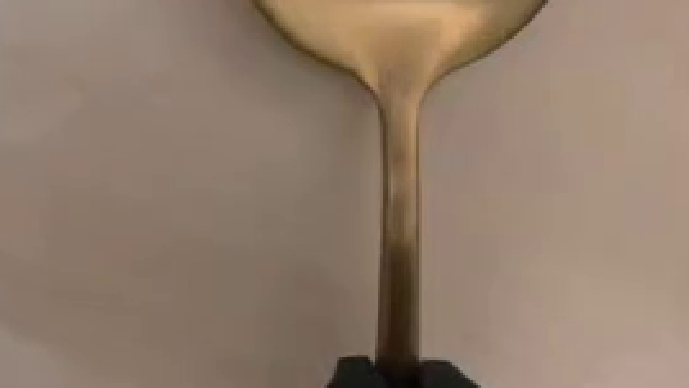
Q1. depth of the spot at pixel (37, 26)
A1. ~10 centimeters.

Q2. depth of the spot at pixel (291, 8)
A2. ~10 centimeters.

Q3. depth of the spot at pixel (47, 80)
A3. ~10 centimeters.

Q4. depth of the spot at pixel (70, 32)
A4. ~10 centimeters.

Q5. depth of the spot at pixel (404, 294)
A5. ~10 centimeters.

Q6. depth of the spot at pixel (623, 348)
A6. ~13 centimeters.

